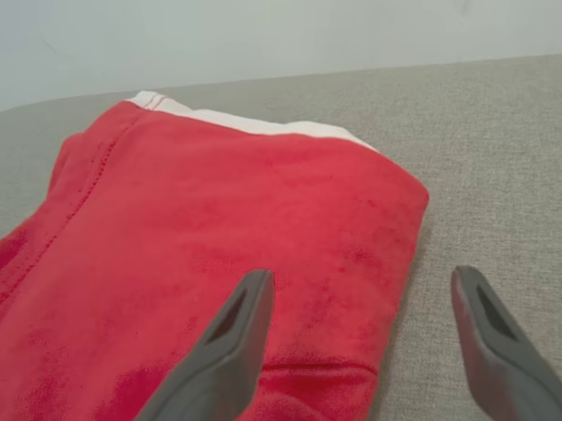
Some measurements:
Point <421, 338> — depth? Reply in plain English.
Approximately 15.2 centimetres.
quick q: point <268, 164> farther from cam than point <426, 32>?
no
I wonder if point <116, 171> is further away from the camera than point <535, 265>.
yes
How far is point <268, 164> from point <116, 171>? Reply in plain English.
approx 6.6 centimetres
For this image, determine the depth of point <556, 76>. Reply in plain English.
About 28.4 centimetres from the camera.
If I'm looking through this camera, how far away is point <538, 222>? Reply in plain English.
17.5 centimetres from the camera.
